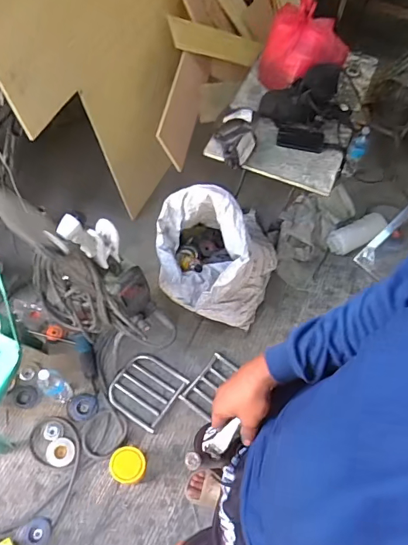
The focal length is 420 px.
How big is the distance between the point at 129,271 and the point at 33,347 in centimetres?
58.9

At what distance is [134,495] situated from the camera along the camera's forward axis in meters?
1.342

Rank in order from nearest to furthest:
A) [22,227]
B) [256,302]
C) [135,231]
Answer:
[22,227]
[256,302]
[135,231]

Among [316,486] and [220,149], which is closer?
[316,486]

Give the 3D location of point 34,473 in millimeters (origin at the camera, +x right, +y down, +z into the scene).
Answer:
(-600, 707, 1369)

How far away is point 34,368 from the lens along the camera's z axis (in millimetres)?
1575

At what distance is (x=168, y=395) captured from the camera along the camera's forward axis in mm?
1540

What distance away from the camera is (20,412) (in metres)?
1.483

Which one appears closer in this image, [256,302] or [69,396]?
[69,396]

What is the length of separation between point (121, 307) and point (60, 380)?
17.43 inches

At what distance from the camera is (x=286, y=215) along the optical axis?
1852 mm

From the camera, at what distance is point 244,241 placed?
4.747ft

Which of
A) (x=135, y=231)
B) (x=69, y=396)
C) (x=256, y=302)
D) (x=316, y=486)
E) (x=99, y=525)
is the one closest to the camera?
(x=316, y=486)

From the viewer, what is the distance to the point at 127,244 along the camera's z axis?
188.1 cm

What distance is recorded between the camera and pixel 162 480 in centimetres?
137.7

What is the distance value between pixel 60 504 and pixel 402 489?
1.421 meters

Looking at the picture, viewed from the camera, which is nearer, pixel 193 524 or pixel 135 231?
pixel 193 524

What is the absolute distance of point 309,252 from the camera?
1896mm

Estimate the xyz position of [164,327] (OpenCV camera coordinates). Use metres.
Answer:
(-0.136, 0.191, 1.426)

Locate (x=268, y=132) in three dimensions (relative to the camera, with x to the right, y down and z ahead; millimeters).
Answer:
(225, -488, 1600)

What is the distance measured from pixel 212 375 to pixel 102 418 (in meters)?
0.446

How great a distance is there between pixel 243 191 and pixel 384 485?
1.802 meters

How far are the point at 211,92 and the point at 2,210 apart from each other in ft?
3.965
